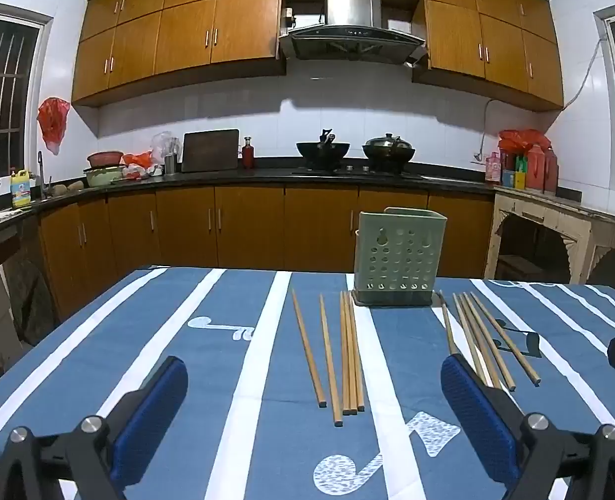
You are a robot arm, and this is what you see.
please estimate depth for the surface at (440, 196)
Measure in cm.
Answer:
152.7 cm
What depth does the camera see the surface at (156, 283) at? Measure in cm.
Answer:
52.1 cm
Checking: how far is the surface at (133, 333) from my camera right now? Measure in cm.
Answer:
36.0 cm
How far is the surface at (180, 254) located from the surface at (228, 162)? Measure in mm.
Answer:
755 mm
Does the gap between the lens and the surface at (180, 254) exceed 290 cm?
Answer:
no
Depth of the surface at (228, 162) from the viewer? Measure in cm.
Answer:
204.8 cm
